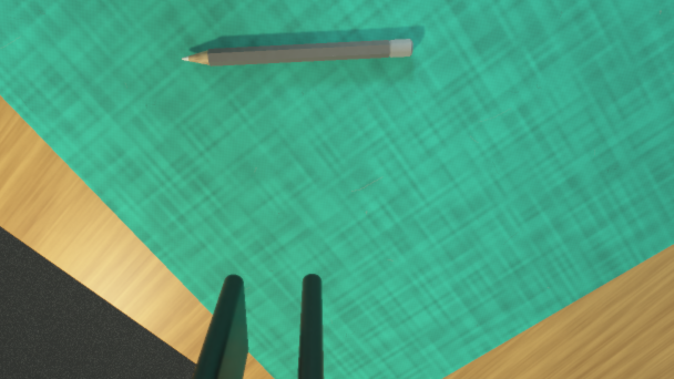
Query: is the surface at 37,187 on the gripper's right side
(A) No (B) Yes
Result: A
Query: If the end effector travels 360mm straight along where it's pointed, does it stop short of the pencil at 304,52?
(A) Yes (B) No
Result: B
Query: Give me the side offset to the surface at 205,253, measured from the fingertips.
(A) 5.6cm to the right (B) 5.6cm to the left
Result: B
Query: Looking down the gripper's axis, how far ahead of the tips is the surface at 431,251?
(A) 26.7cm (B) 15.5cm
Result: B
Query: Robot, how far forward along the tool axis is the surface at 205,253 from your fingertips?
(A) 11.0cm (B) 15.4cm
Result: B
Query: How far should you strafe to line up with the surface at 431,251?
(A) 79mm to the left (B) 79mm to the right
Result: B
